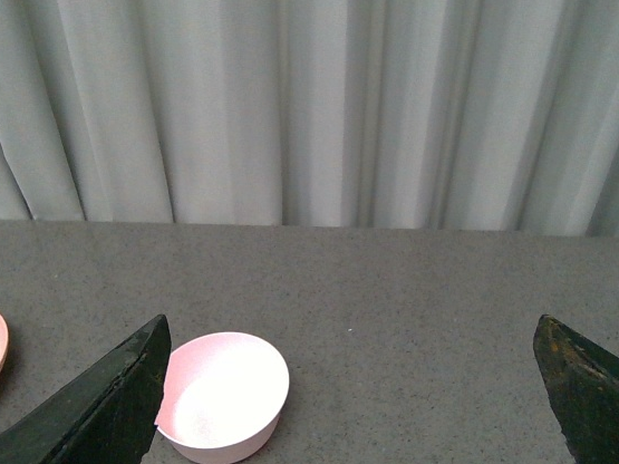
Question: Of the point at (326, 406) and the point at (134, 315), which is a longer way from the camera?
Answer: The point at (134, 315)

Question: Of the point at (592, 282) and the point at (180, 408), which is a longer way from the camera?
Answer: The point at (592, 282)

Question: Give an estimate of the distance between the point at (295, 151) and the point at (385, 79).
Answer: Roughly 166 mm

Question: What depth does the camera see the point at (266, 218) at?
Answer: Roughly 714 mm

Question: how far away is the point at (385, 79) from the camera in this shot
Answer: Roughly 626 mm

Question: Checking: how far is the point at (295, 151) from my camera right now?
Answer: Roughly 673 mm

